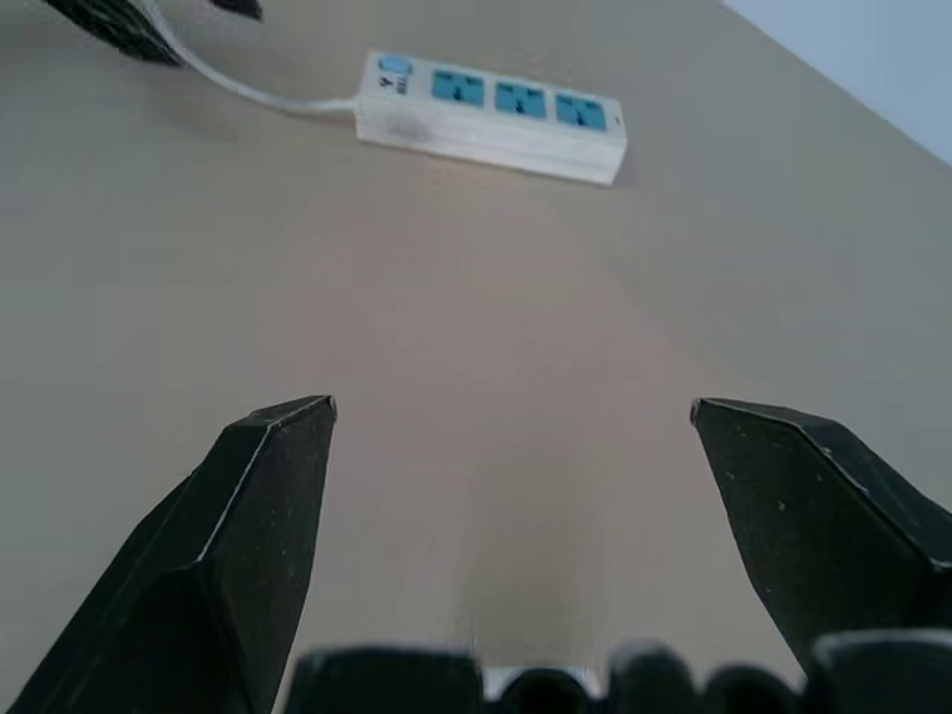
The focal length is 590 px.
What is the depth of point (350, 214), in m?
0.357
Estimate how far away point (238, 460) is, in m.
0.069
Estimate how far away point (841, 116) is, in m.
0.564
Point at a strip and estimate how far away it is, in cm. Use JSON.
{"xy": [491, 116], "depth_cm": 37.8}
